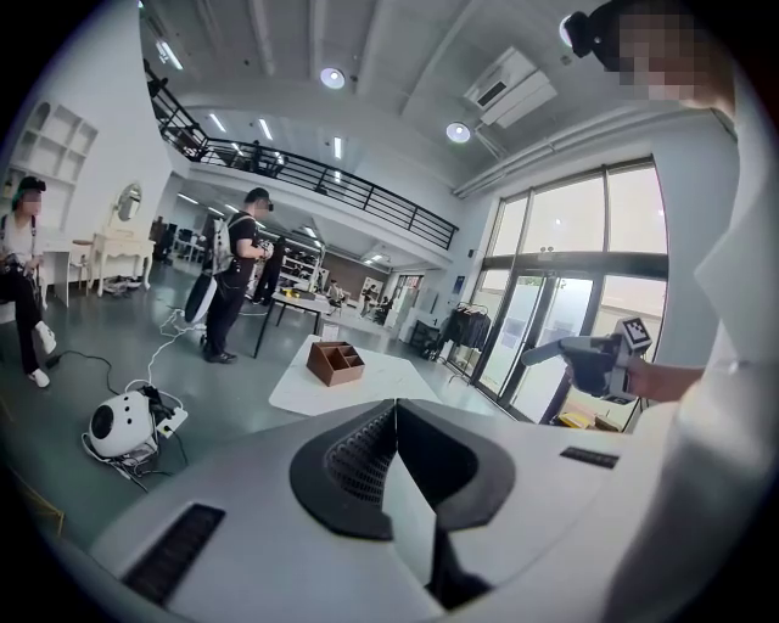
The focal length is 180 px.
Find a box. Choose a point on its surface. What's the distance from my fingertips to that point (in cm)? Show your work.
Where the fingertips would meet: at (404, 394), depth ≈ 11.0 cm
Box: at (334, 358), depth ≈ 77.1 cm
Ahead = object depth − fingertip depth = 77.1 − 11.0 = 66.1 cm
Right of the fingertips ≈ -25.9 cm
Down from the fingertips ≈ 16.0 cm
Total distance = √(ahead² + right² + down²) = √(66.1² + (-25.9)² + 16.0²) = 72.8 cm
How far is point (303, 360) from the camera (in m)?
0.772
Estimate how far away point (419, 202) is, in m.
4.644
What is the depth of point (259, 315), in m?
3.013
